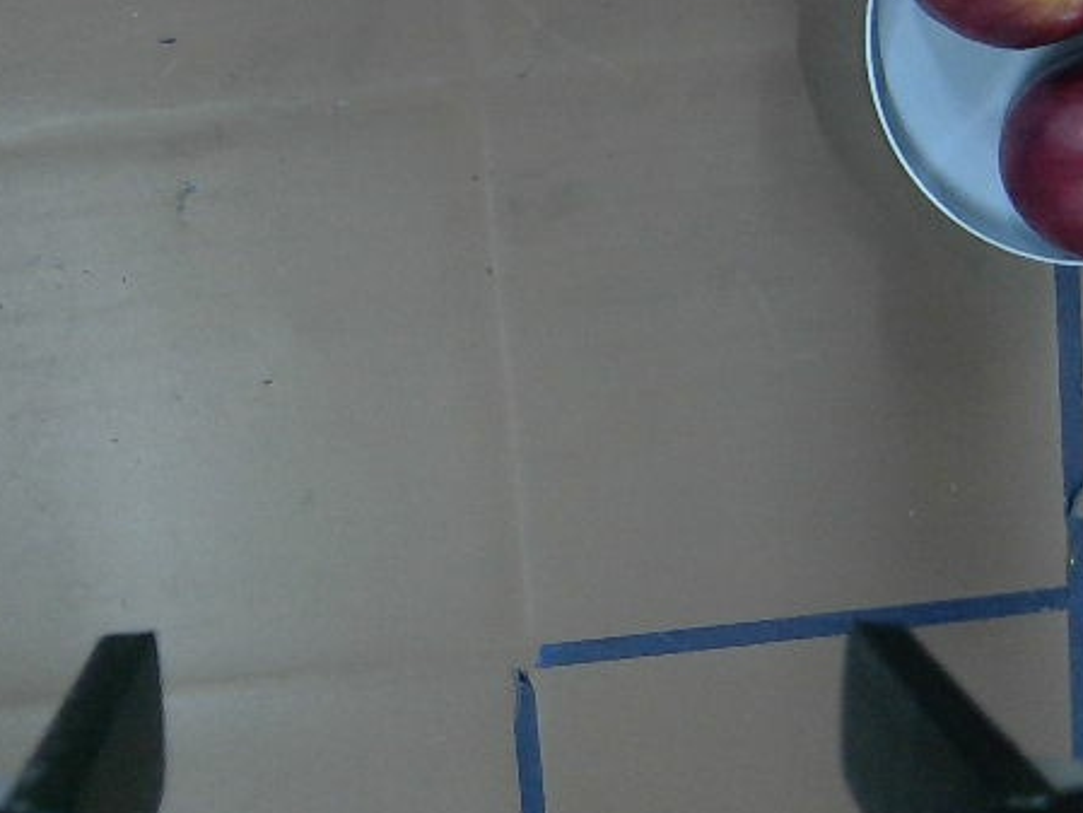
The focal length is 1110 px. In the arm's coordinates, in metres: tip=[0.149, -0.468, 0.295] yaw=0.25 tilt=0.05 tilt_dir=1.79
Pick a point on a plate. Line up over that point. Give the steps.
Plate: pixel (946, 88)
Going straight down, the gripper lands at: (444, 363)
Gap right in the image ≈ 0.199 m
Gap up in the image ≈ 0.109 m
Image right, in the arm's axes = (cos(yaw), sin(yaw)) = (cos(0.25), sin(0.25)) = (0.969, 0.247)
Image up, in the arm's axes = (-sin(yaw), cos(yaw)) = (-0.247, 0.969)
Move = gap right × image right + gap up × image up = 0.199 × (0.969, 0.247) + 0.109 × (-0.247, 0.969) = (0.166, 0.155) m
Target = tip + move = (0.149, -0.468) + (0.166, 0.155) = (0.315, -0.313) m
Distance to move = √(0.166² + 0.155²) = 0.227 m
Lined up to begin with (within 0.02 m)? 0.227 ≥ 0.02, so no
